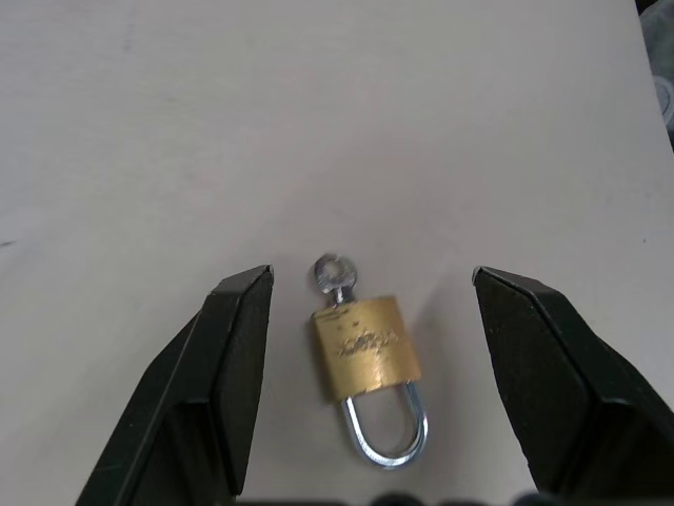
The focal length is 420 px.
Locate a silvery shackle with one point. (x=387, y=448)
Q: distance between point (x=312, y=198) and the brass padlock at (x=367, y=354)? That's roughly 5.0 centimeters.
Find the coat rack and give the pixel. I'd need a view that shows the coat rack, and this one doesn't.
